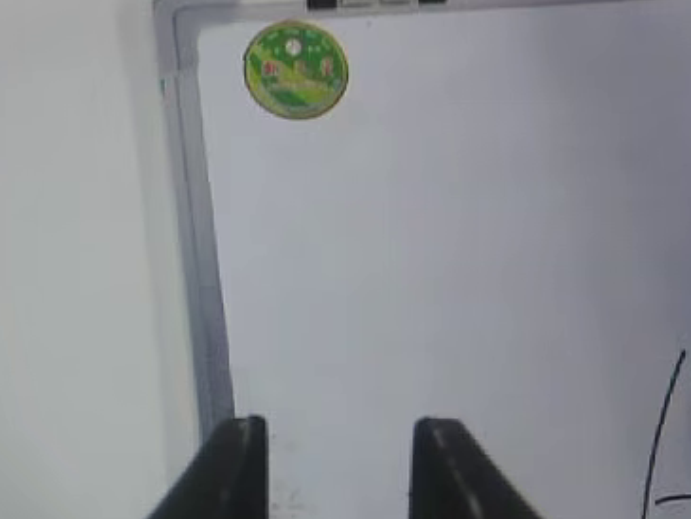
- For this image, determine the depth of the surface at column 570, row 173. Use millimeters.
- Close to 490 mm.
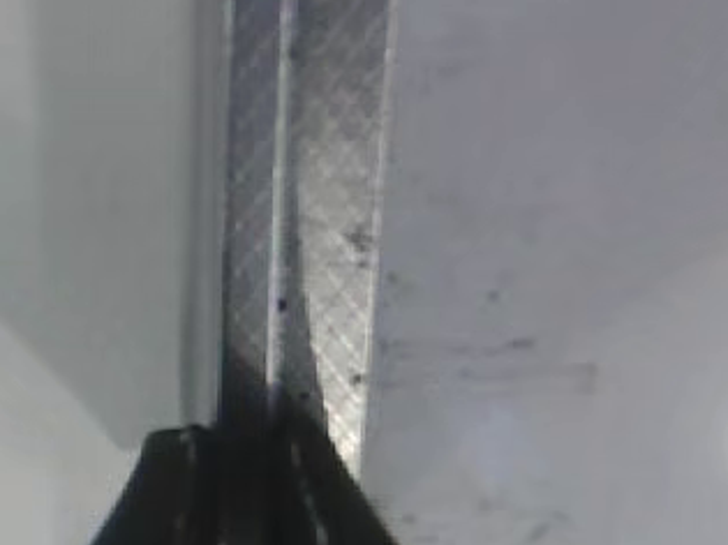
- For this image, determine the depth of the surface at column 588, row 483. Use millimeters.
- Close to 139 mm.
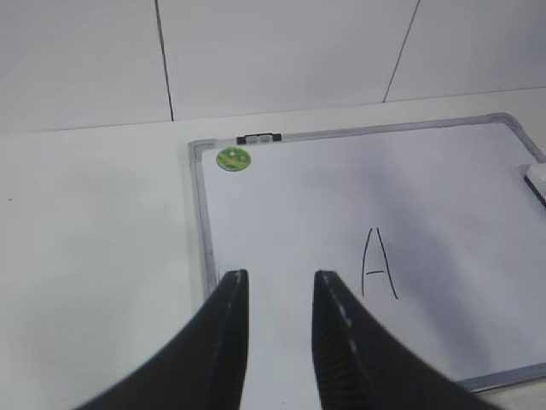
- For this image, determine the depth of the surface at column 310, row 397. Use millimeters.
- Close to 444 mm.
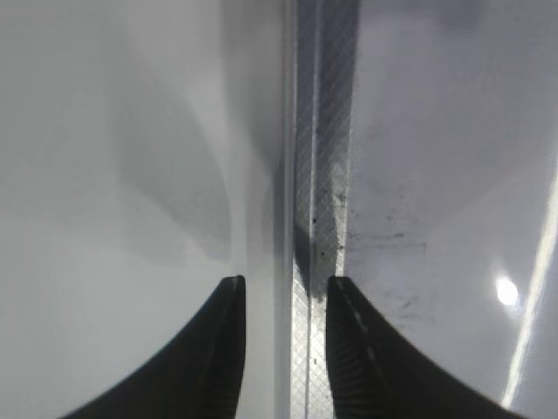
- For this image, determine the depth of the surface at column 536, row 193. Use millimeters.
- Close to 136 mm.
